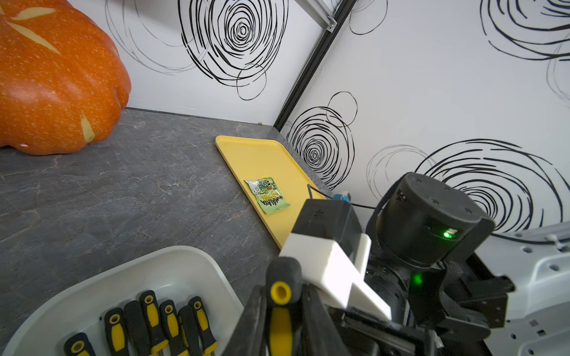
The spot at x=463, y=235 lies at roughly 0.136m from the camera.
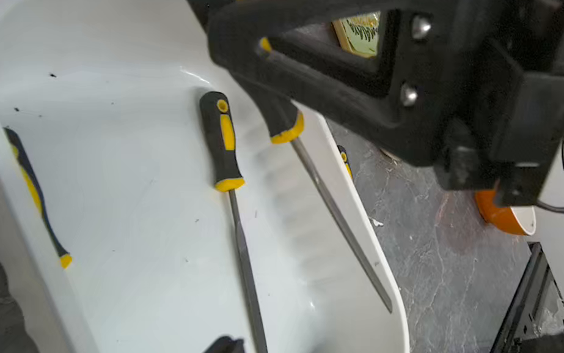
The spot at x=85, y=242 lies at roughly 0.225m from the camera.
